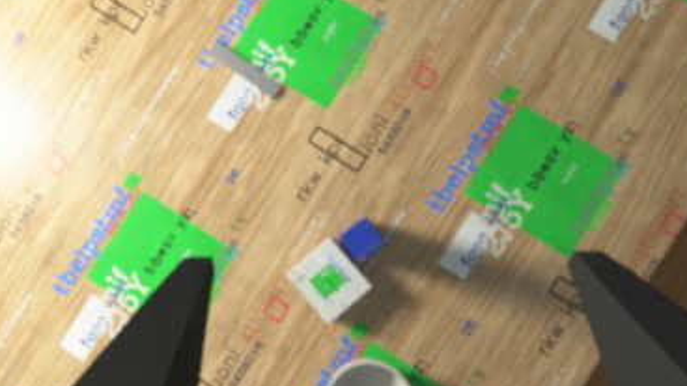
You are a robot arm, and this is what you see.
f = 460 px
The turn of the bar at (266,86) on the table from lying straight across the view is 36°.
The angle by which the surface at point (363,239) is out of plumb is 90°.
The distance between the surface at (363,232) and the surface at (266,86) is 22.8 centimeters.
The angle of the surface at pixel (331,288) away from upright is 90°.
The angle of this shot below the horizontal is 86°.
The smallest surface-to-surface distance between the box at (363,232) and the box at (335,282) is 0.9 centimeters.
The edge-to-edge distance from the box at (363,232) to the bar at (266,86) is 18.1 centimeters.
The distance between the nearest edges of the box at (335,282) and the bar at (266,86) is 18.1 centimeters.
